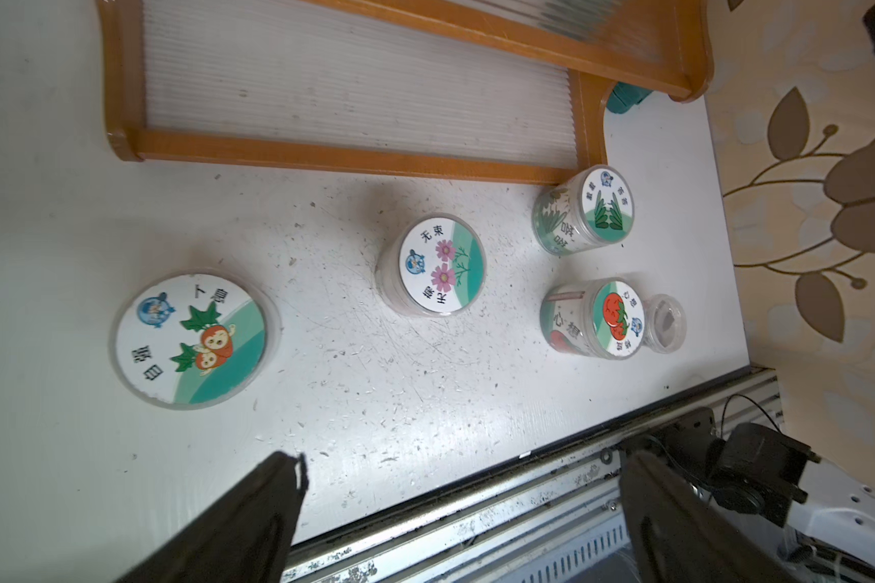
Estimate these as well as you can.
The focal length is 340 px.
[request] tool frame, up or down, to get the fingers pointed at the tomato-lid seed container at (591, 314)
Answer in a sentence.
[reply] Shift down.
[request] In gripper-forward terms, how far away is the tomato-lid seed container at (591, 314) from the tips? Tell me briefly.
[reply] About 22.9 cm.
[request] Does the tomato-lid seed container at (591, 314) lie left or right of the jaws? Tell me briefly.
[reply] Hmm, right.
